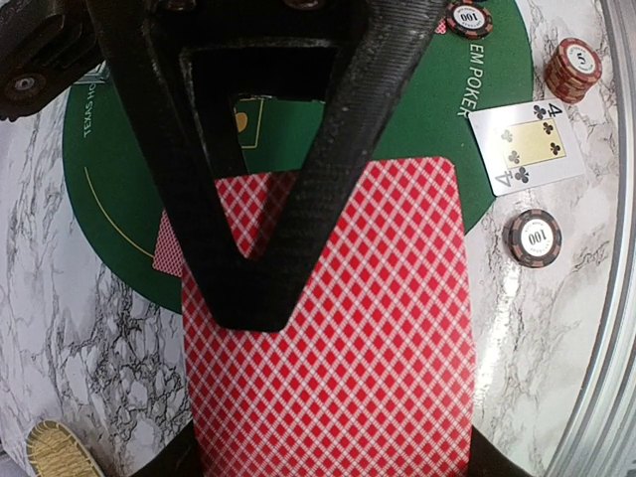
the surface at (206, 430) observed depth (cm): 7
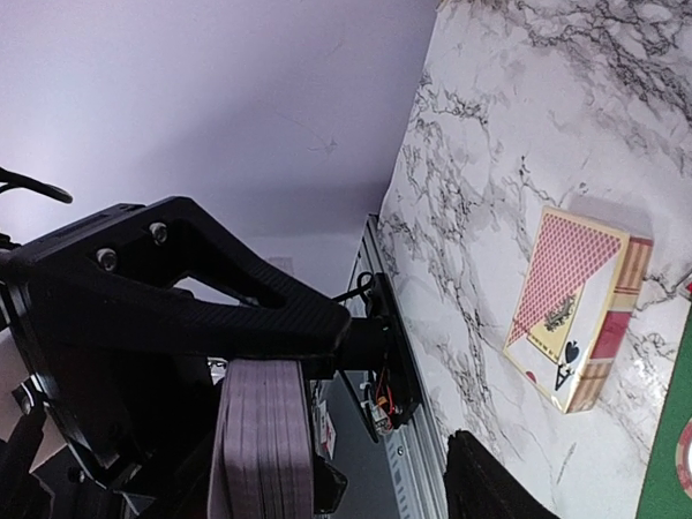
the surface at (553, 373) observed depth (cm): 18
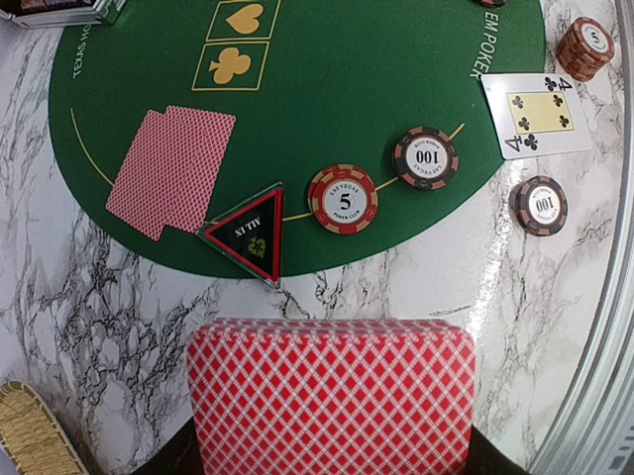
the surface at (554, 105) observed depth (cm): 19
